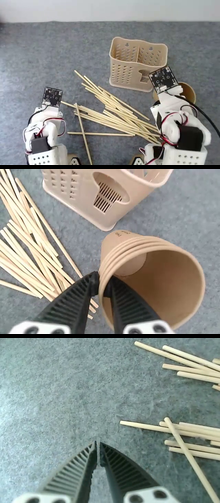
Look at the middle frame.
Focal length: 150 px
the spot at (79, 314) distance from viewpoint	9 cm.
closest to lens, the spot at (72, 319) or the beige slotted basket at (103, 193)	The spot at (72, 319).
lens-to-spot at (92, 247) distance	28 cm.
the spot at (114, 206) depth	20 cm.
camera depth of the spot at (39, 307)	24 cm.
